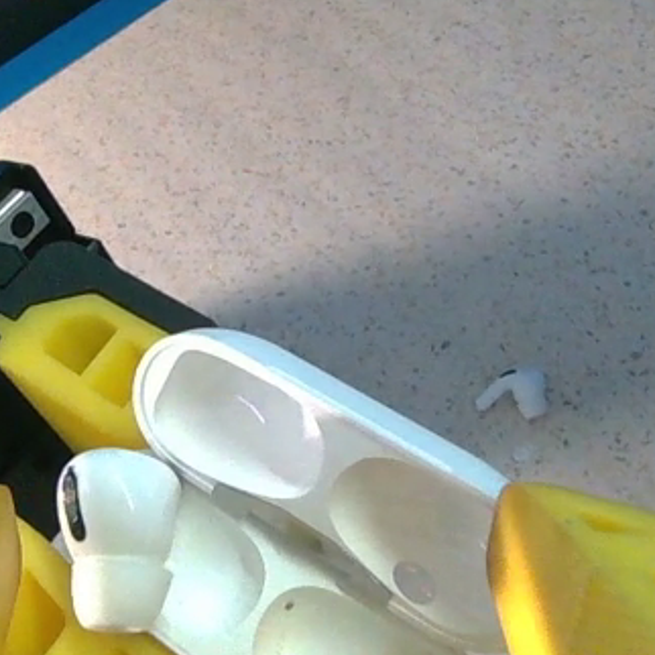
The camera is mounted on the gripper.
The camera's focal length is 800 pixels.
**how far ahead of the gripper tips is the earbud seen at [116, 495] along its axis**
0.4 inches forward.

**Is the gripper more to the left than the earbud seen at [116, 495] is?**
No.

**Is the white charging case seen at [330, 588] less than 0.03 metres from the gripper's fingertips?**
Yes.

